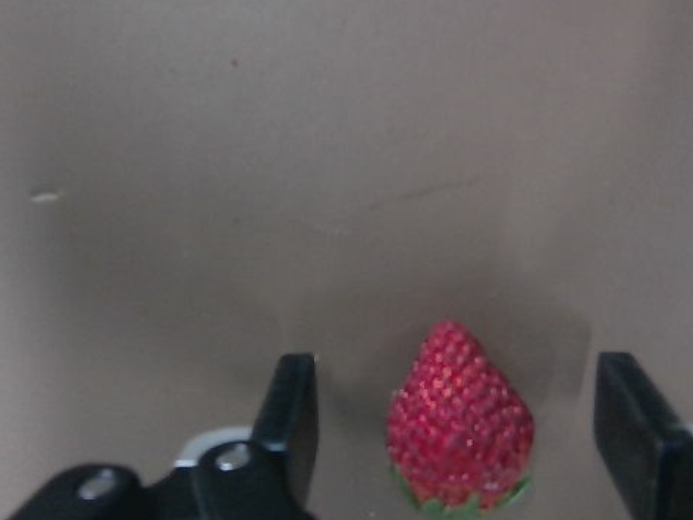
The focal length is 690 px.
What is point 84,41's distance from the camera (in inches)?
5.37

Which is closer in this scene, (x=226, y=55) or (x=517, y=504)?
(x=226, y=55)

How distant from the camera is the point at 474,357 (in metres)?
0.14

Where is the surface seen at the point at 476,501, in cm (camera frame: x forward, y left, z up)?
(13.6, -2.6, -4.7)

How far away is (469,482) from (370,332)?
0.04m

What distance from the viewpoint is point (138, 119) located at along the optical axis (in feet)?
0.46

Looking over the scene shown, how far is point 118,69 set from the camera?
0.14 meters

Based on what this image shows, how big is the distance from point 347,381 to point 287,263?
0.102 feet

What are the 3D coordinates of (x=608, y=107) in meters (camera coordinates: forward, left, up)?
(0.129, -0.051, 0.030)

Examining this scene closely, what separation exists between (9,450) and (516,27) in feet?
0.50

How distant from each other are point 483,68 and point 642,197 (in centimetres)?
4.2

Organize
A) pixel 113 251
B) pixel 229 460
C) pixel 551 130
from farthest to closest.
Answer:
pixel 113 251 → pixel 551 130 → pixel 229 460

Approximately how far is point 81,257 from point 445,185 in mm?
80

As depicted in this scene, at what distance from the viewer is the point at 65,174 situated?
0.482 ft

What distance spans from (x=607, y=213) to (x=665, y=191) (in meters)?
0.01

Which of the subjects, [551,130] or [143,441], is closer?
[551,130]

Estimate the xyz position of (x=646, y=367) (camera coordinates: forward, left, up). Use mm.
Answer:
(149, -67, -24)

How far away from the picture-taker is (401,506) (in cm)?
17.0

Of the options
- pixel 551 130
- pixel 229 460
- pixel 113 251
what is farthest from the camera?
pixel 113 251

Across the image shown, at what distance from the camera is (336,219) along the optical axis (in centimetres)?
14.4

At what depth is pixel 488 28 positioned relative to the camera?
126 millimetres

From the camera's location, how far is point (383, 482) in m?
0.17

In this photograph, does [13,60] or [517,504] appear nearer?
[13,60]
